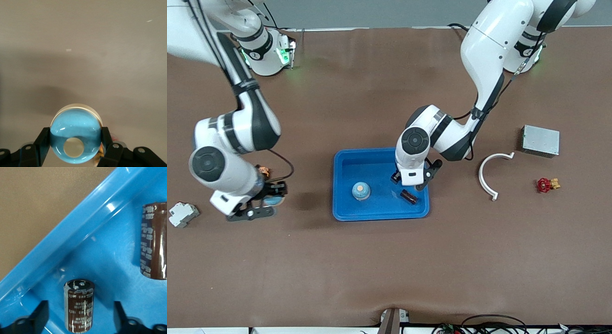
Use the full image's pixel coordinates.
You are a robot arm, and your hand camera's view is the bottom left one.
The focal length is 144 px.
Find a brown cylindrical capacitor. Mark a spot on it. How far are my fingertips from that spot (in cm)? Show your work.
Where the fingertips would meet: pixel (80, 311), depth ≈ 16.4 cm
Brown cylindrical capacitor: pixel (79, 305), depth ≈ 12.9 cm
Forward = object depth - fingertip depth = 12.9 - 16.4 = -3.5 cm
Right of the fingertips ≈ 0.1 cm
Down from the fingertips ≈ -1.9 cm
Distance = √(forward² + right² + down²) = √((-3.5)² + 0.1² + (-1.9)²) = 4.0 cm
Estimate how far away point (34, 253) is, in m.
0.12
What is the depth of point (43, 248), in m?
0.12
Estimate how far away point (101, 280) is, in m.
0.15
